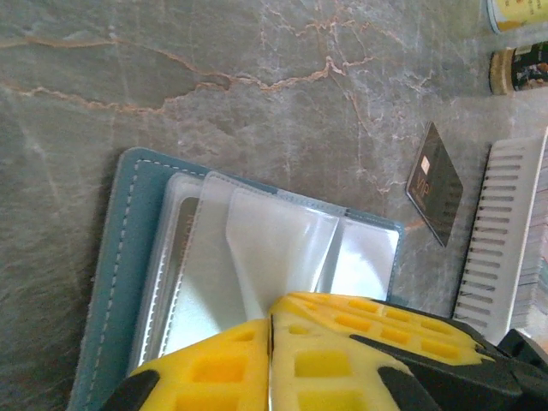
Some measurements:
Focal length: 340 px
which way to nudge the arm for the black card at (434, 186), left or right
Right

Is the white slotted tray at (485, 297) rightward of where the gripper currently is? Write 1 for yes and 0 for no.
1

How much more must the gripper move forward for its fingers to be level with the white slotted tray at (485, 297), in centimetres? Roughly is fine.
14 cm

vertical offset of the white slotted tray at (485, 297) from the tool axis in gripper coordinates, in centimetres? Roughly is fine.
11 cm down

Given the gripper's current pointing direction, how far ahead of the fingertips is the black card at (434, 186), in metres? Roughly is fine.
0.15 m

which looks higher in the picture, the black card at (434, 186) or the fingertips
The black card at (434, 186)

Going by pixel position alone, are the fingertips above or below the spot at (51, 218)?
Below

